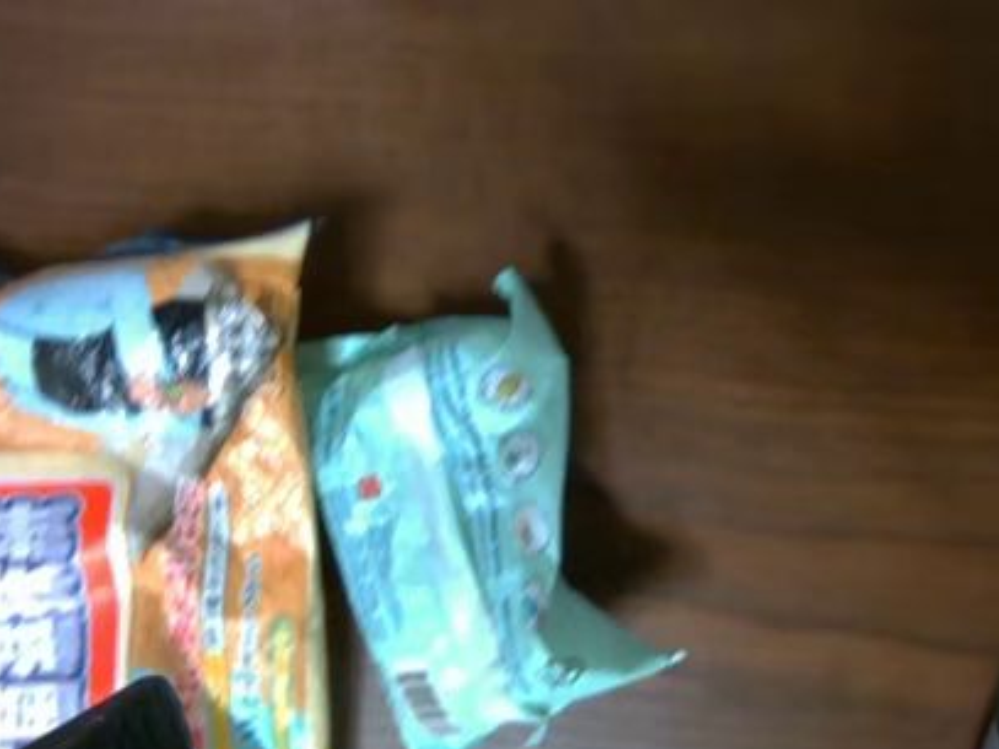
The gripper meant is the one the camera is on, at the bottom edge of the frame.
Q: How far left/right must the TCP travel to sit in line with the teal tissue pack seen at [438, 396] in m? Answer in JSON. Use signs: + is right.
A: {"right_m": -0.032}
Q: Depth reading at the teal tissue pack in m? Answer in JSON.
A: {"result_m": 0.193}
